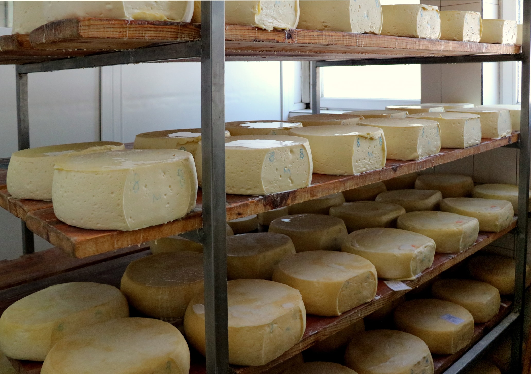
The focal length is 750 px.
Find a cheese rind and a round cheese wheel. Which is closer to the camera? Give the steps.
Cheese rind: pixel (329, 280), depth ≈ 193.5 cm
Round cheese wheel: pixel (253, 320), depth ≈ 172.1 cm
Depths: 172.1 < 193.5
Answer: round cheese wheel
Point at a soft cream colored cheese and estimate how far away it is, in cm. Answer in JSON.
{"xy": [124, 188], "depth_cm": 149.1}
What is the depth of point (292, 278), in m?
1.966
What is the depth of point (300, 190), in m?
1.794
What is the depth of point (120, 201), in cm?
148.6
